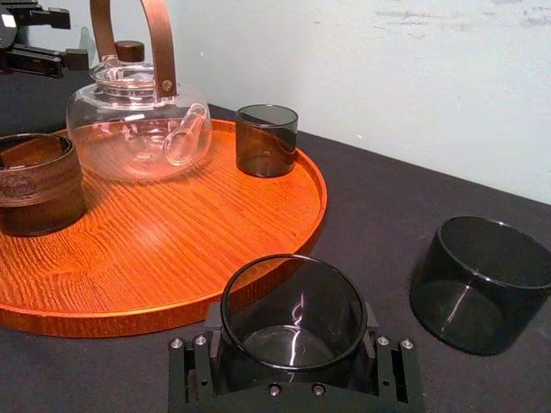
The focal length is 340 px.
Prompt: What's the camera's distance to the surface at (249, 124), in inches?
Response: Approximately 13.3 inches.

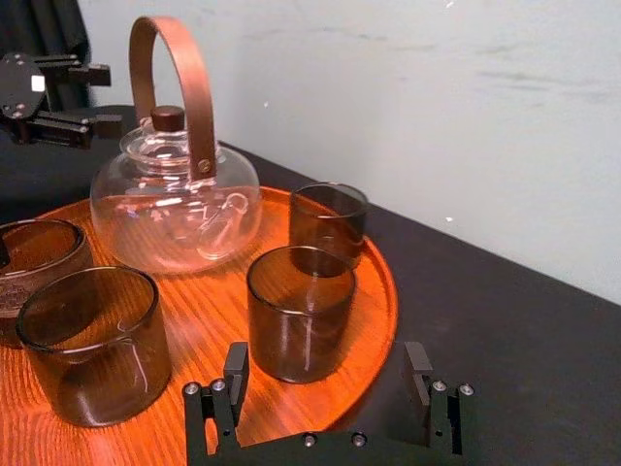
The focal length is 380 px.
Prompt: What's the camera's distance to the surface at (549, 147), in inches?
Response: Approximately 12.9 inches.

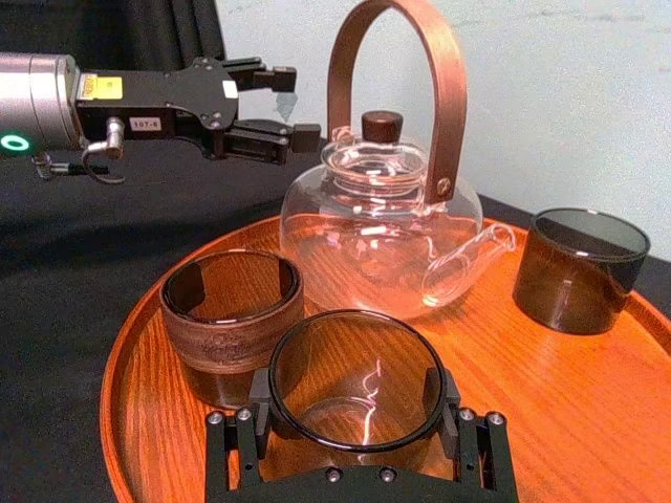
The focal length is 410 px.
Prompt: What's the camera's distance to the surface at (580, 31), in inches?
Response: Approximately 13.8 inches.

